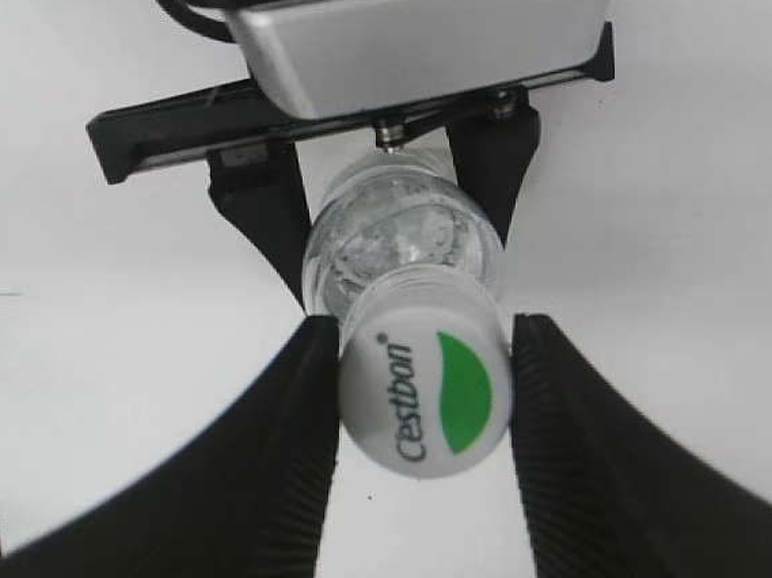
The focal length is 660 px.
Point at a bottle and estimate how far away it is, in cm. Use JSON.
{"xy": [406, 350], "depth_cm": 10.9}
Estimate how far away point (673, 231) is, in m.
0.299
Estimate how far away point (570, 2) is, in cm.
12.1
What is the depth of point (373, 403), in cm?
11.0
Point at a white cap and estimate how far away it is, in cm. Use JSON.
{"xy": [426, 380], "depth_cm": 11.0}
